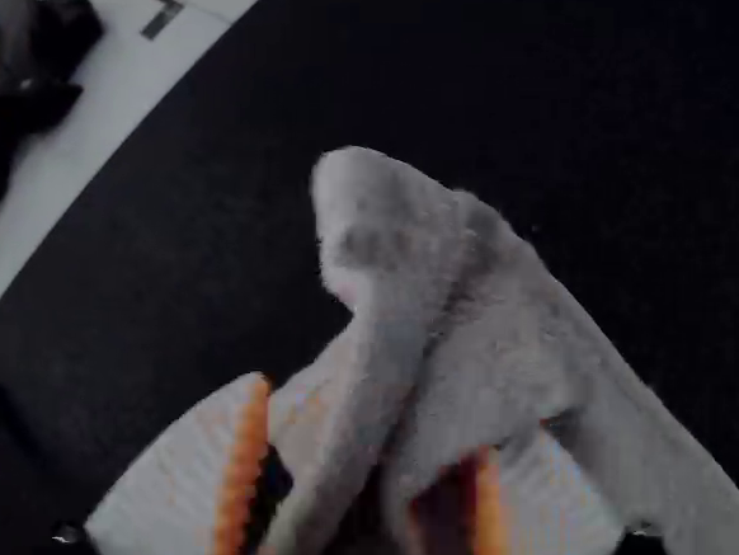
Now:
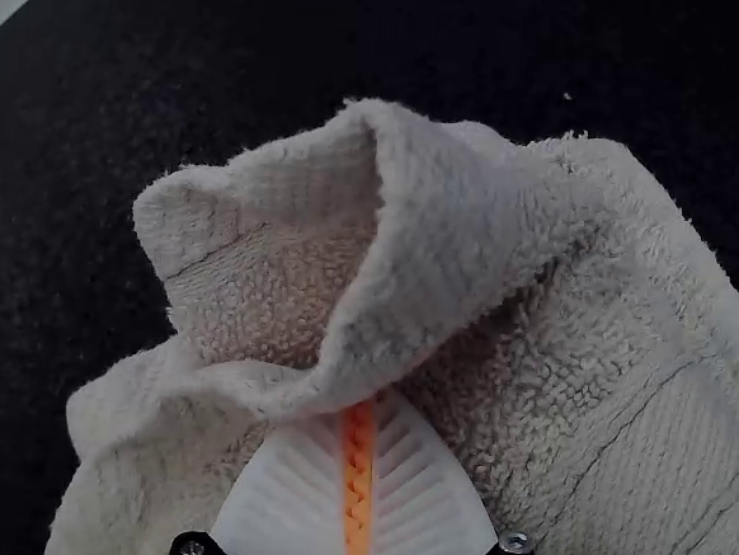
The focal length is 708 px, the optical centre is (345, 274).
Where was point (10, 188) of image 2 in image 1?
[166, 315]
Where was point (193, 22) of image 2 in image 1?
[284, 181]
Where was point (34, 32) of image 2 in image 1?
[142, 180]
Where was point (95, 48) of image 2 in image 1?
[208, 201]
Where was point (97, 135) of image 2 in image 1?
[231, 274]
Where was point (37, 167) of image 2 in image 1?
[186, 298]
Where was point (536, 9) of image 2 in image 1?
[517, 165]
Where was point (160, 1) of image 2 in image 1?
[252, 160]
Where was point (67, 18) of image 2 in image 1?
[171, 169]
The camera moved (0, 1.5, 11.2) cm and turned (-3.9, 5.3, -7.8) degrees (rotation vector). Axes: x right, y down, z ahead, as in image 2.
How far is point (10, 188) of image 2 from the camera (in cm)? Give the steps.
Match in image 1: (166, 315)
Lens distortion: too large to triangulate
Estimated depth ≈ 23.6 cm
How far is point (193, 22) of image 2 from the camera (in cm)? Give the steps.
Match in image 1: (284, 181)
Lens distortion: too large to triangulate
Estimated depth ≈ 23.6 cm
